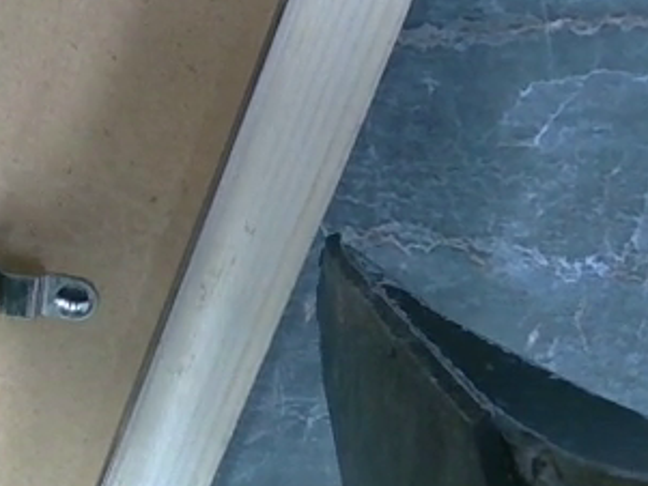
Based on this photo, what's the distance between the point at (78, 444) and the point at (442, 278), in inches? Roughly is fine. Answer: 3 inches
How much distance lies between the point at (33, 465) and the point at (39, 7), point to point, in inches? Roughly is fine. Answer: 3 inches
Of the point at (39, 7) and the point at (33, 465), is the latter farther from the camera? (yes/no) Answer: yes
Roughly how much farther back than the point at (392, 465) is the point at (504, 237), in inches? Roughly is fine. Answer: 2 inches
